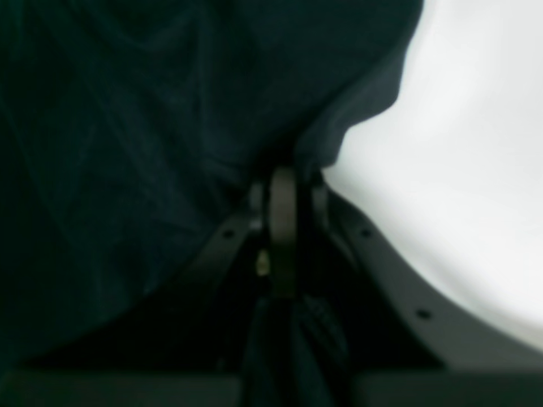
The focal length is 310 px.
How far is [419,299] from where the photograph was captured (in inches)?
2.30

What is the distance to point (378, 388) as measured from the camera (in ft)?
0.119

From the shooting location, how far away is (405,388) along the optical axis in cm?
3.6

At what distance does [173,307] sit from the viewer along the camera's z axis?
0.205 ft

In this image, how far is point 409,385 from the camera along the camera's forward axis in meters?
0.036

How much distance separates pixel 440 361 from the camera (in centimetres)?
4.5

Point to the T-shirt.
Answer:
(107, 142)

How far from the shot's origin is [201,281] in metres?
0.070

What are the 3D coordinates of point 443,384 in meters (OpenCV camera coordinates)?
(0.021, 0.022, 0.036)

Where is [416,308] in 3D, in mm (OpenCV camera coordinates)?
(27, 20, 56)

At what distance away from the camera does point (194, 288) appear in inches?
2.67
